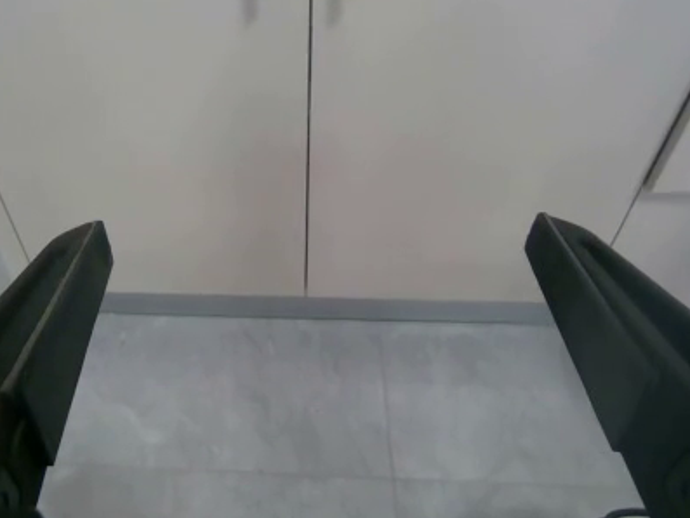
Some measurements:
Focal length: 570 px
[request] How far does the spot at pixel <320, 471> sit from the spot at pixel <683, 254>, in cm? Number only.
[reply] 60.0
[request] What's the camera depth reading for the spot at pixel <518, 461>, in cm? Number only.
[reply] 84.7
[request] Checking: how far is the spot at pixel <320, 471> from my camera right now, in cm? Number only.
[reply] 80.8
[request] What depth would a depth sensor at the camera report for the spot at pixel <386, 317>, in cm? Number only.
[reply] 102.2
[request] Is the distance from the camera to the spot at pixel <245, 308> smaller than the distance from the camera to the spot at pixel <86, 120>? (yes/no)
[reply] No.
